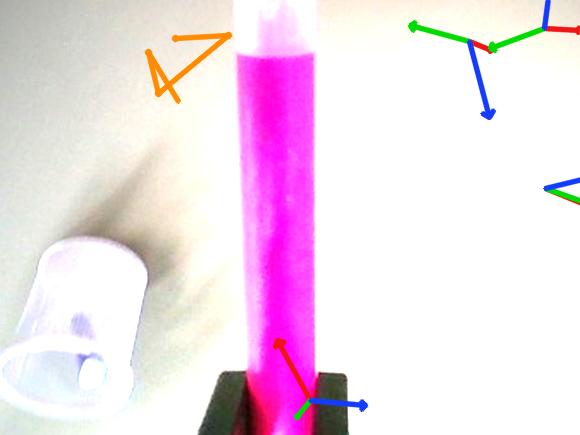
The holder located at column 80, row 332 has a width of 7.9 centimeters.
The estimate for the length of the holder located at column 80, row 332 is 13.1 centimeters.
